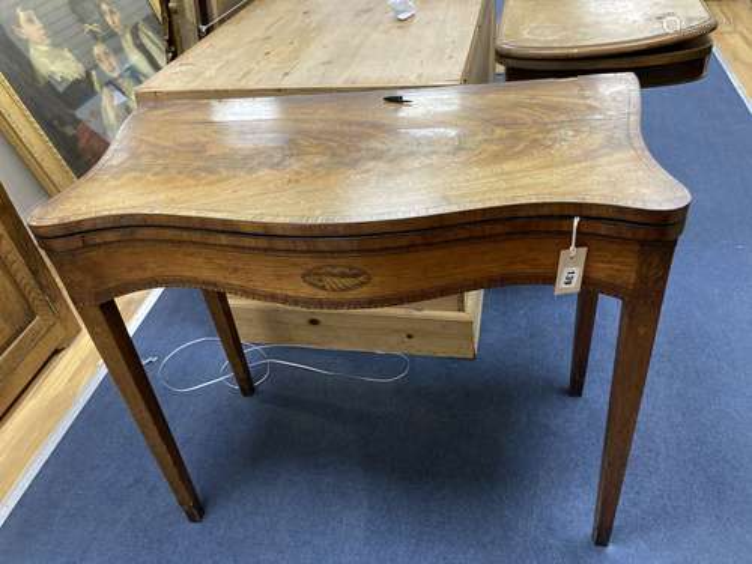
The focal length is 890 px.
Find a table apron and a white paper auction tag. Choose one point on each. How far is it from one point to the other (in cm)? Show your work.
Table apron: at (348, 269), depth ≈ 117.9 cm
White paper auction tag: at (570, 269), depth ≈ 115.6 cm
Gap in the image plane ≈ 28.9 cm
Depth gap = 117.9 − 115.6 = 2.3 cm
Distance = √(gap in the image plane² + depth gap²) = √(28.9² + 2.3²) = 29.0 cm
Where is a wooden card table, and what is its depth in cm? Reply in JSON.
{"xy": [369, 241], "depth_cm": 113.2}
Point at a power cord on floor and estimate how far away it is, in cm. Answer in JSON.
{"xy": [268, 367], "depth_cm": 203.0}
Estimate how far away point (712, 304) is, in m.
2.033
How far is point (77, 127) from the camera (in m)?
2.603
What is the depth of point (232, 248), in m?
1.205
